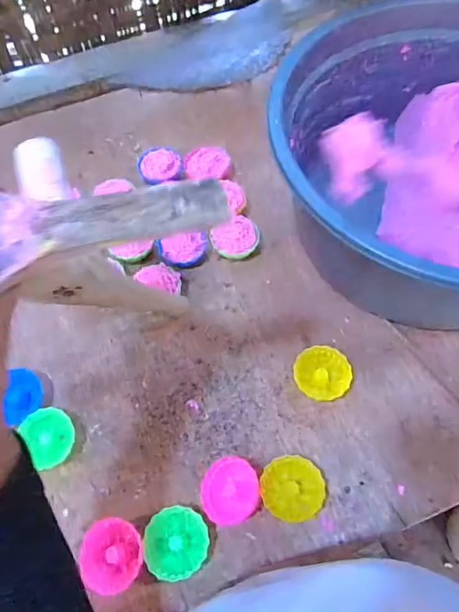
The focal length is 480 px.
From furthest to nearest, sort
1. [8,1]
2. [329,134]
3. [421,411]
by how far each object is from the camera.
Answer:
[8,1], [421,411], [329,134]

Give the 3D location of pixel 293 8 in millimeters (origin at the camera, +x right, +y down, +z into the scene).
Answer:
(119, -548, 878)

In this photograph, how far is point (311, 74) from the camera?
0.57 metres

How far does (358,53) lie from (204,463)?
0.52m

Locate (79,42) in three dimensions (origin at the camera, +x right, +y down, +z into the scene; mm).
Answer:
(-270, -474, 856)

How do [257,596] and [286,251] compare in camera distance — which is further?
[286,251]

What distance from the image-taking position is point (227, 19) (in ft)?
2.85

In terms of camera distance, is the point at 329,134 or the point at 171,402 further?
the point at 171,402

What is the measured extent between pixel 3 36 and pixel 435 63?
693 mm

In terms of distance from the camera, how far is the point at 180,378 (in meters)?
0.54

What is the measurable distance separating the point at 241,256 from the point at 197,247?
57mm

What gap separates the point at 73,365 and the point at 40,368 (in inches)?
1.51

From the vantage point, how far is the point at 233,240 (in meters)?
0.59

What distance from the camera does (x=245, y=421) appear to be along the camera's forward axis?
0.52 meters

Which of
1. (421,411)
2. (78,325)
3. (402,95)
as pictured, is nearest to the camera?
(421,411)

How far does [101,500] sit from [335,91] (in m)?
0.56

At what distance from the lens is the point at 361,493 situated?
1.558 feet

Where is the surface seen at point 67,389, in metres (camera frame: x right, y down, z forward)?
(-0.184, 0.094, 0.539)

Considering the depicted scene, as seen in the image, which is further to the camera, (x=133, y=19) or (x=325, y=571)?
(x=133, y=19)

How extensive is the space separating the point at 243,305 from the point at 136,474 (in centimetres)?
22.8

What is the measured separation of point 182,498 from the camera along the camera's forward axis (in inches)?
18.81

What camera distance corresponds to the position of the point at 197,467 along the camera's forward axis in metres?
0.49

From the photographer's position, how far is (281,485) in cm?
47.4
